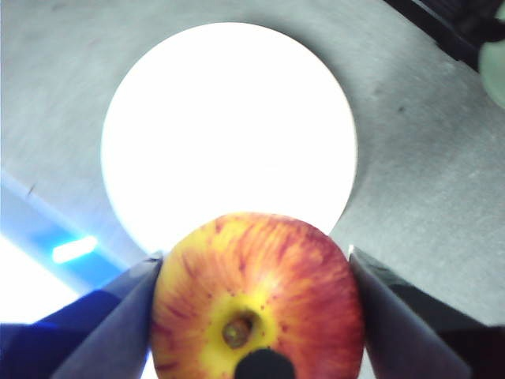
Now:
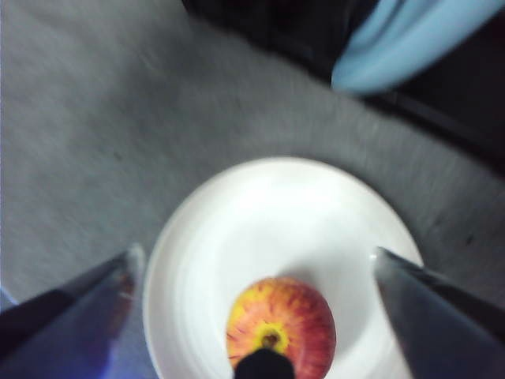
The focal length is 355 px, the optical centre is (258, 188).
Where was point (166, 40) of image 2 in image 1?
out of view
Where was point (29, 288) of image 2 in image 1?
out of view
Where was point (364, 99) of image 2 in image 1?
out of view
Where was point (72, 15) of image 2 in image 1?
out of view
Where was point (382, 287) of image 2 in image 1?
on the gripper
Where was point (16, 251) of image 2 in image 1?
out of view
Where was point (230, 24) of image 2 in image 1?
out of view
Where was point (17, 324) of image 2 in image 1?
on the gripper
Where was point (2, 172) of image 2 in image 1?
out of view
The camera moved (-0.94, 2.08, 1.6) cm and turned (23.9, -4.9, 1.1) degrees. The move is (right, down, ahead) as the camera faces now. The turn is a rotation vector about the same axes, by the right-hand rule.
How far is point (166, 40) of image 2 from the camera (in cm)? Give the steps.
Same point in image 1: out of view, so can't triangulate
Depth ≈ 35.9 cm
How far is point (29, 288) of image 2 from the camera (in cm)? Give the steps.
Same point in image 1: out of view, so can't triangulate
Depth ≈ 31.0 cm
